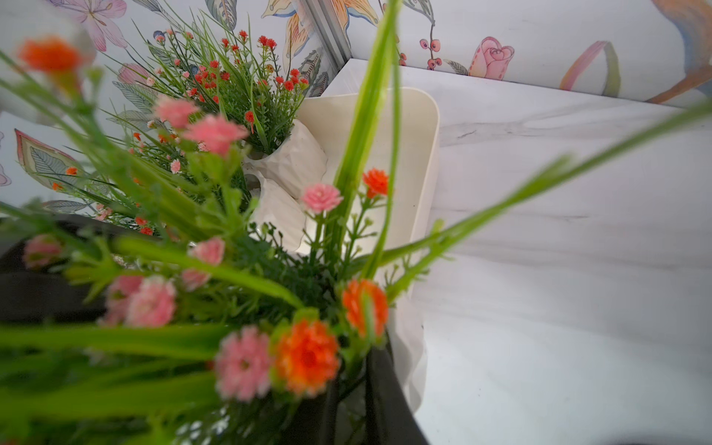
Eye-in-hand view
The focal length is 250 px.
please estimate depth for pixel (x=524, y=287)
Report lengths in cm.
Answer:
around 20.7 centimeters
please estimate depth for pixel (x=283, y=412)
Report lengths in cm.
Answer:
around 6.3 centimeters
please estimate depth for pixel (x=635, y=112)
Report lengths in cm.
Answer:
around 22.6 centimeters
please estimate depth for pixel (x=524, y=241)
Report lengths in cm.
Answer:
around 22.1 centimeters
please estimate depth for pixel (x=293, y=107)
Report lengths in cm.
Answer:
around 26.2 centimeters
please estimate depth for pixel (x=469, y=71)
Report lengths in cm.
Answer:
around 34.3 centimeters
